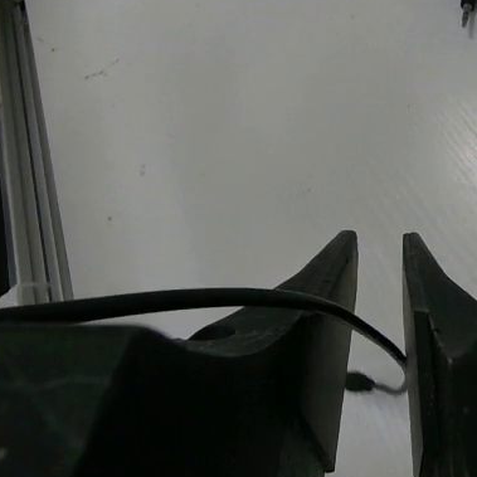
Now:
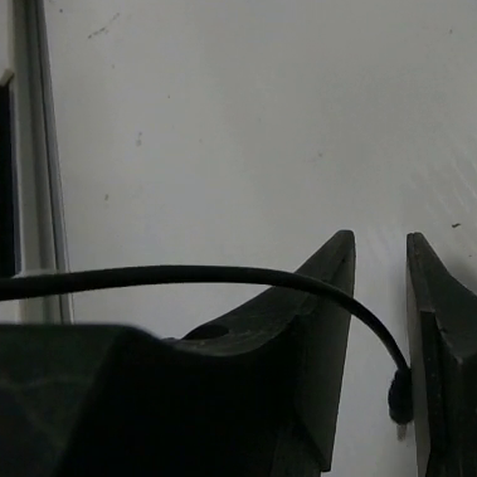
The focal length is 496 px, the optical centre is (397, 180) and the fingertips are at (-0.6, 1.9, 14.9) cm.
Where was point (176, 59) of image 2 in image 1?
[177, 105]
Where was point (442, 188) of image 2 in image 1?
[401, 217]
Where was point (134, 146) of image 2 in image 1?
[137, 175]
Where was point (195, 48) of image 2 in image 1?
[196, 97]
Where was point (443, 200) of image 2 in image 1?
[402, 225]
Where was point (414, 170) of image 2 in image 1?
[381, 204]
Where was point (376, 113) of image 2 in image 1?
[351, 161]
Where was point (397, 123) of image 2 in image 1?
[367, 169]
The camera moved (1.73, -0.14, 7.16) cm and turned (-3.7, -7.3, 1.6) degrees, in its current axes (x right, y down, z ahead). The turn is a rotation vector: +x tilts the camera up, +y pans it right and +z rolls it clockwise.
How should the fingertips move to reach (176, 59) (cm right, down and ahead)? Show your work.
Same point in image 1: (177, 105)
Lens distortion: small
Corrected for the turn = (177, 105) rotated by (3.7, 7.3, -1.6) degrees = (245, 81)
Disparity in x = 245 - 176 = 69 px
Pixels from centre = 245 - 397 = -152 px
Depth = (focal length · move right - pixels from centre · move ahead) / disparity = (496 · 1.73 - (-152) · 7.16) / 69 = (858.08 - (-1088.32)) / 69 = 1946.4 / 69 = 28.2 cm
Right of the camera = (x - centre x) · depth / focal length = (176 - 397) · 28.2 / 496 = -12.6 cm
Down from the camera = (y - centre y) · depth / focal length = (59 - 180) · 28.2 / 496 = -6.9 cm
Offset = (right, down, depth) - fingertips = (-12.6, -6.9, 28.2) - (-0.6, 1.9, 14.9) = (-12.0, -8.8, 13.3) cm
Between the fingers? no
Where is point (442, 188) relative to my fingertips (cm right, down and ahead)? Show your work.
Same point in image 1: (401, 217)
Lens distortion: small
Corrected for the turn = (401, 217) rotated by (3.7, 7.3, -1.6) degrees = (465, 184)
Disparity in x = 465 - 442 = 23 px
Pixels from centre = 465 - 397 = 68 px
Depth = (focal length · move right - pixels from centre · move ahead) / disparity = (496 · 1.73 - 68 · 7.16) / 23 = (858.08 - 486.88) / 23 = 371.2 / 23 = 16.1 cm
Right of the camera = (x - centre x) · depth / focal length = (442 - 397) · 16.1 / 496 = 1.5 cm
Down from the camera = (y - centre y) · depth / focal length = (188 - 180) · 16.1 / 496 = 0.3 cm
Offset = (right, down, depth) - fingertips = (1.5, 0.3, 16.1) - (-0.6, 1.9, 14.9) = (2.1, -1.6, 1.2) cm
Between the fingers? no
